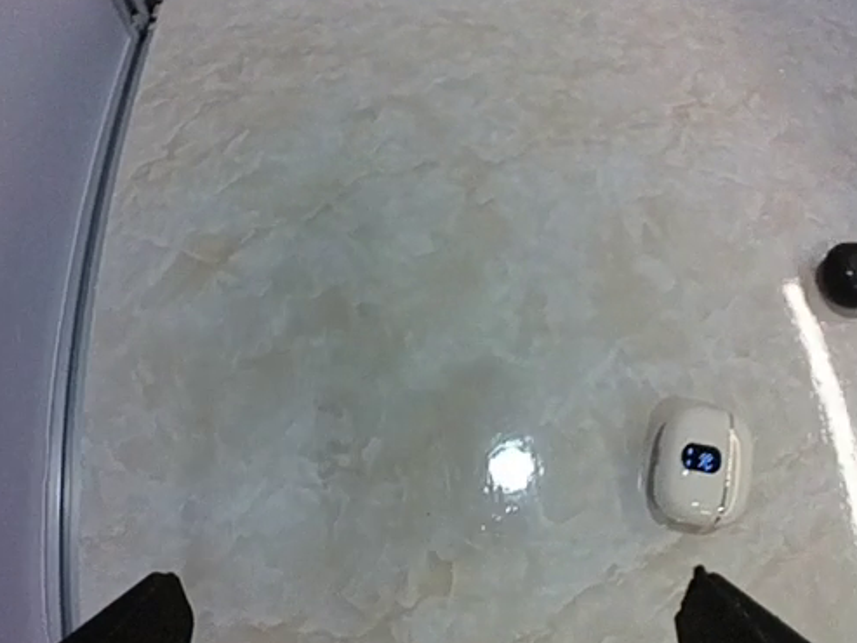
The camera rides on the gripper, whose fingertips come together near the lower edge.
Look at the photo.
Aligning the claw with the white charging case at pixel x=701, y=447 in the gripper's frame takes 11.6 centimetres right and 6.5 centimetres down.
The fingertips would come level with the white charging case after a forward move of 12.7 centimetres.
